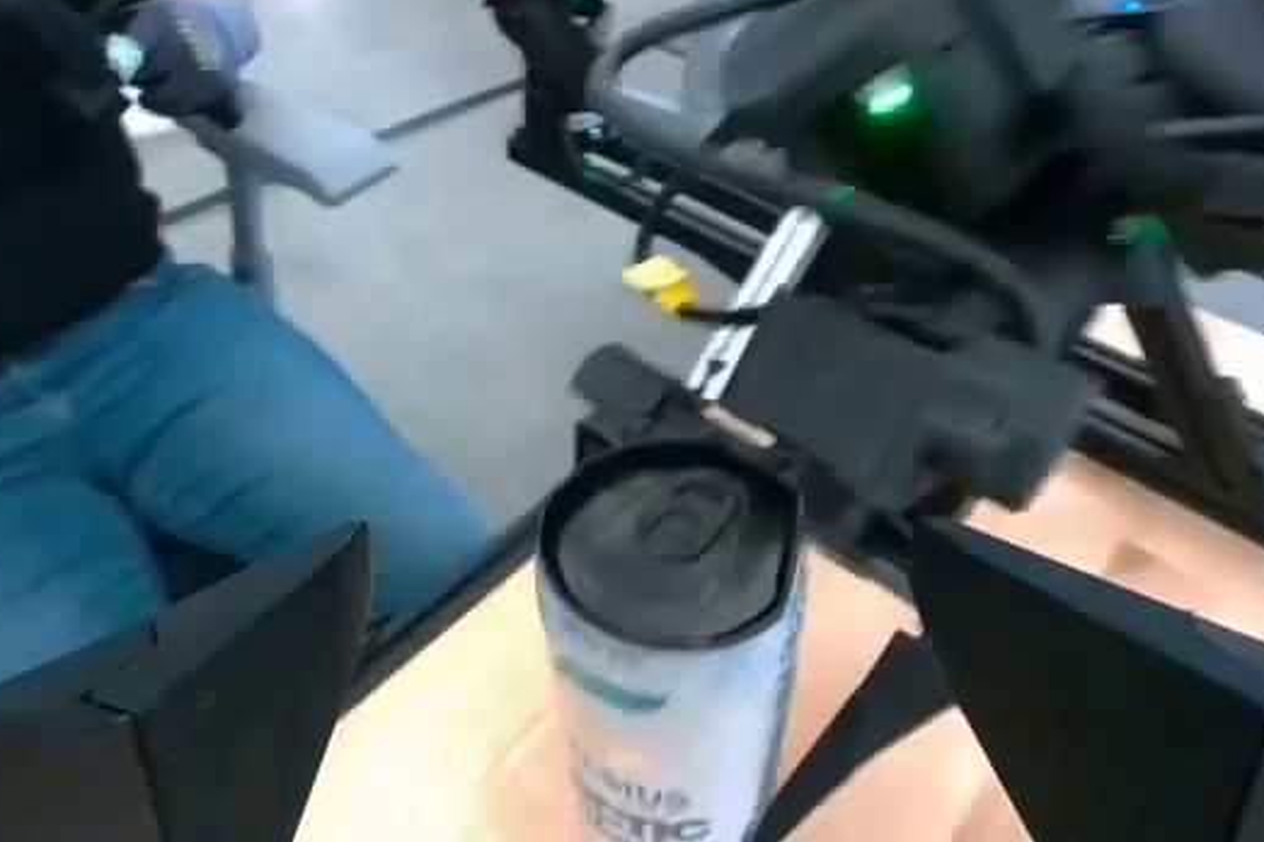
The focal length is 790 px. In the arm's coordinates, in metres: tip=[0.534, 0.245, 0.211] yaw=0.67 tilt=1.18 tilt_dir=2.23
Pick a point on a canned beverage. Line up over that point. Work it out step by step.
Canned beverage: pixel (671, 591)
Spot straight below the gripper: (624, 707)
Gap right in the picture ≈ 0.008 m
Gap up in the picture ≈ 0.015 m
Picture right, in the arm's axes = (cos(yaw), sin(yaw)) = (cos(0.67), sin(0.67)) = (0.784, 0.621)
Picture up, in the arm's axes = (-sin(yaw), cos(yaw)) = (-0.621, 0.784)
Move = gap right · picture right + gap up · picture up = 0.008 · (0.784, 0.621) + 0.015 · (-0.621, 0.784) = (-0.003, 0.017) m
Goal = tip + move = (0.534, 0.245) + (-0.003, 0.017) = (0.531, 0.262) m
Distance to move = √((-0.003)² + 0.017²) = 0.017 m
Lined up already (within 0.02 m)? 0.017 < 0.02, so yes
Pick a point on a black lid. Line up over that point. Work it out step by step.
Black lid: pixel (671, 518)
Spot straight below the gripper: (624, 707)
Gap right in the picture ≈ 0.009 m
Gap up in the picture ≈ 0.031 m
Picture right, in the arm's axes = (cos(yaw), sin(yaw)) = (cos(0.67), sin(0.67)) = (0.784, 0.621)
Picture up, in the arm's axes = (-sin(yaw), cos(yaw)) = (-0.621, 0.784)
Move = gap right · picture right + gap up · picture up = 0.009 · (0.784, 0.621) + 0.031 · (-0.621, 0.784) = (-0.012, 0.030) m
Goal = tip + move = (0.534, 0.245) + (-0.012, 0.030) = (0.522, 0.275) m
Distance to move = √((-0.012)² + 0.030²) = 0.032 m
Lined up already (within 0.02 m)? 0.032 ≥ 0.02, so no
